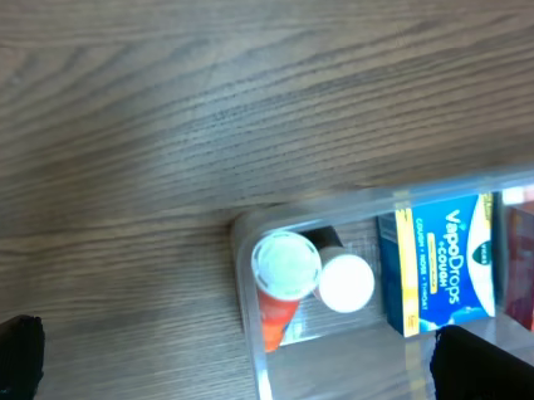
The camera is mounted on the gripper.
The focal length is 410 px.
Fingers up or down in cam image for the container at pixel (x=344, y=371): down
the white cap at pixel (x=287, y=262) depth estimate (inches): 8
axial distance tip to the container at pixel (x=344, y=371) (inches): 6
the white cap at pixel (x=287, y=262) left-right offset (inches): 1 right
